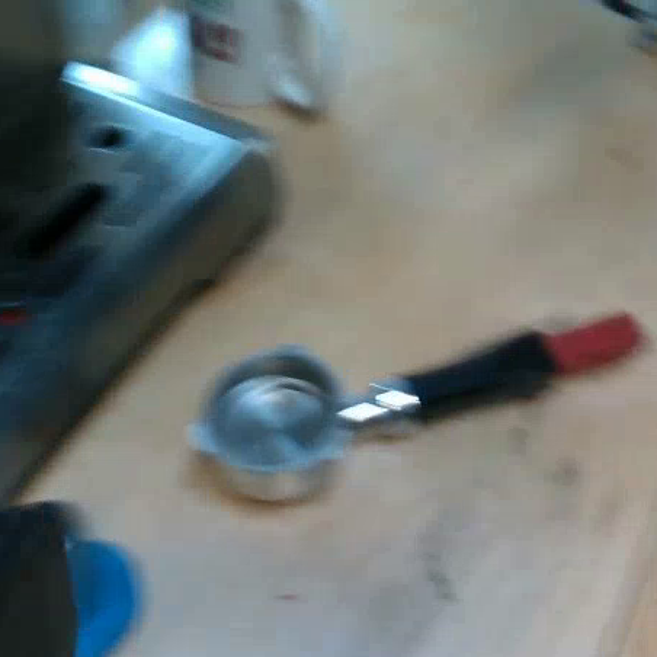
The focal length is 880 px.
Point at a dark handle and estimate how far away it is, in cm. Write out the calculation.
Position in the image: (512, 369)
Opposite edges: (421, 403), (550, 357)
Size in the image = √((550 - 421)² + (403 - 357)²) = 137 px
True size ≈ 6.5 cm
Distance from the camera = focal length × true size / size in the image = 880 × 6.5 / 137 = 41.8 cm
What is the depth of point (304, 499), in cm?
38.4
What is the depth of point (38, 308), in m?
0.371
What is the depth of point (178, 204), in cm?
41.2
